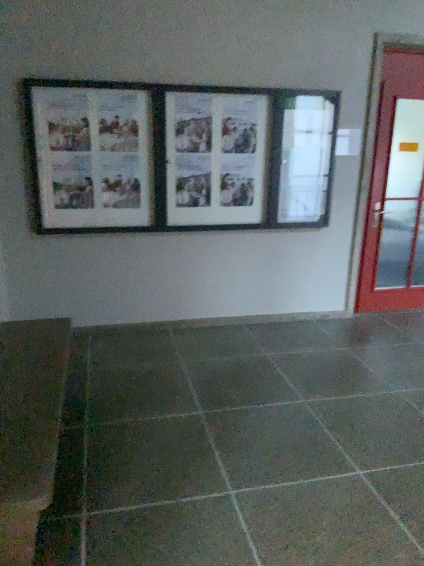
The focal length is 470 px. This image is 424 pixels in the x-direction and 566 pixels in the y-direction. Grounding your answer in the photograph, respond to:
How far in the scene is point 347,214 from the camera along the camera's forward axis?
4.28 m

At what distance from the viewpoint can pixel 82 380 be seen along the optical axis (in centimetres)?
320

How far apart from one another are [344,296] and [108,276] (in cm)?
221

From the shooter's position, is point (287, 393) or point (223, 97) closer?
point (287, 393)

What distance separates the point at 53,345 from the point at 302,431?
4.97 feet

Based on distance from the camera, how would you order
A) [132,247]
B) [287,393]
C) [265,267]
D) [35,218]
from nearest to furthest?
1. [287,393]
2. [35,218]
3. [132,247]
4. [265,267]

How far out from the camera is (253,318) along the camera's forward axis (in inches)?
171

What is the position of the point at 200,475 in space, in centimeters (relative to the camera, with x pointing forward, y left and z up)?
(235, 5, -98)

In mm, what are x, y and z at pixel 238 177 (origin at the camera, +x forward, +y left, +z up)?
(3971, -230, 838)

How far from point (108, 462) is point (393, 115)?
11.9 ft

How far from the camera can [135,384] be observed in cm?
320

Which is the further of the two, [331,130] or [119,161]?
[331,130]

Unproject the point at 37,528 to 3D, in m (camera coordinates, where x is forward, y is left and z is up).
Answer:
(1.92, 0.71, -1.02)

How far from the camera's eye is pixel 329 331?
13.7 feet

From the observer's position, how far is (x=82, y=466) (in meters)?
2.37

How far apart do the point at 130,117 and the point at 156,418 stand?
2.24m

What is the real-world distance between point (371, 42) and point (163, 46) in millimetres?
1727

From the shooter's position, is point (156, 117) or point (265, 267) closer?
point (156, 117)

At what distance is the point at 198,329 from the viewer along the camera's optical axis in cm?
415

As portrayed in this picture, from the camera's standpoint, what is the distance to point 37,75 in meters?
3.41

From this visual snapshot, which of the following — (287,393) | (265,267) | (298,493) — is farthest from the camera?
(265,267)

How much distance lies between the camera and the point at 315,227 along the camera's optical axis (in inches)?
168

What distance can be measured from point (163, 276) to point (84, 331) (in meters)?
0.81
